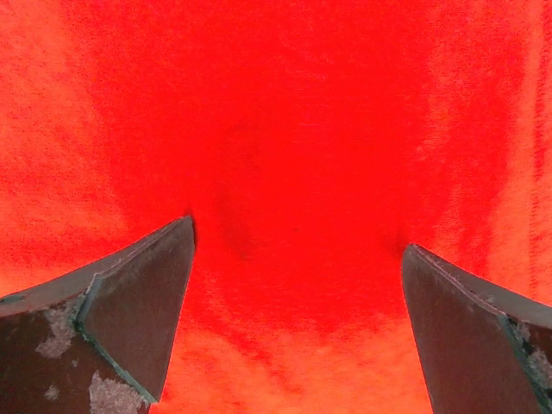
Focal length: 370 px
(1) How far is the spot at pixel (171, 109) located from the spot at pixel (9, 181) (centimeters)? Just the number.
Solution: 7.2
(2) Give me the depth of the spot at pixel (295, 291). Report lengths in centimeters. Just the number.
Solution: 16.5
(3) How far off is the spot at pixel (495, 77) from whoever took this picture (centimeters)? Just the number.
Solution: 12.6
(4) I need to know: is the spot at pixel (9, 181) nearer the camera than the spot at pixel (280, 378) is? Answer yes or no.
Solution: yes
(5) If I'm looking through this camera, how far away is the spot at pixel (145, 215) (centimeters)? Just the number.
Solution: 15.6
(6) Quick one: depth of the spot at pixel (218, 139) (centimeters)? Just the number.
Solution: 14.3
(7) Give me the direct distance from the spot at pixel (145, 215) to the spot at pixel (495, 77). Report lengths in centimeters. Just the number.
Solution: 14.3
